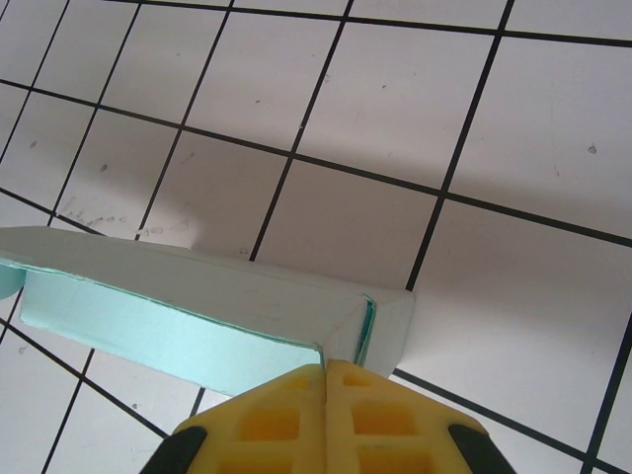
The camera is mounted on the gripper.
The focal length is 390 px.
Query: Report the point-to-point distance between the surface at (535, 394) and the surface at (589, 216). Roughly is fine.
Result: 90 millimeters
Query: Depth of the surface at (488, 235) from the viewer? Roughly is fine.
Result: 205 millimeters
Query: the depth at the surface at (535, 394)? Roughly is fine.
Result: 184 millimeters
Query: Could you check which is nearer to the camera, the surface at (589, 216) or the surface at (325, 408)?
Result: The surface at (325, 408)
Query: By how much does the camera's distance to the surface at (74, 117) exceed its distance to the surface at (400, 106)? Roughly is fine.
Result: 107 millimeters
Query: What distance is the surface at (417, 307) from the camera at? Roughly is fine.
Result: 211 millimeters
Query: how far is it the surface at (74, 117) to the surface at (417, 307)
Roughly is fine.
Result: 334 millimeters
